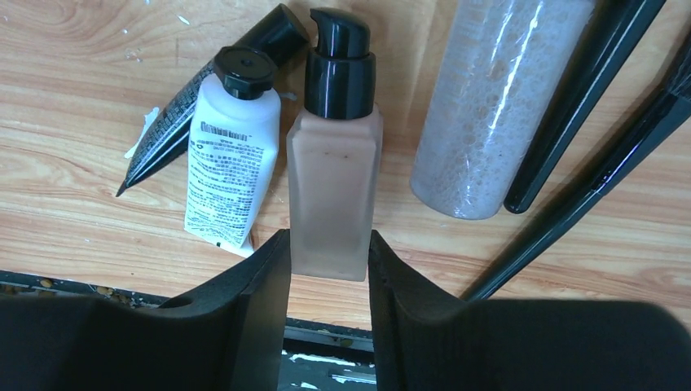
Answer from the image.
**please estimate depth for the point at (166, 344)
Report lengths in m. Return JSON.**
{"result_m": 0.048}

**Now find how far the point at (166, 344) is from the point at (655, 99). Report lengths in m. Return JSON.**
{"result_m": 0.163}

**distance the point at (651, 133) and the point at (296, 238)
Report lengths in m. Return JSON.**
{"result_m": 0.135}

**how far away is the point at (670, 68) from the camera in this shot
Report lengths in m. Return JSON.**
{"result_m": 0.119}

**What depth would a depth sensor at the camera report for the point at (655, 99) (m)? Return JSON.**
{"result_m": 0.123}

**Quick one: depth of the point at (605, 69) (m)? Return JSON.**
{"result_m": 0.112}

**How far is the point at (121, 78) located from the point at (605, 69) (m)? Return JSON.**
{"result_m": 0.179}

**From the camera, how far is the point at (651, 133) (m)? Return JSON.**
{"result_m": 0.125}

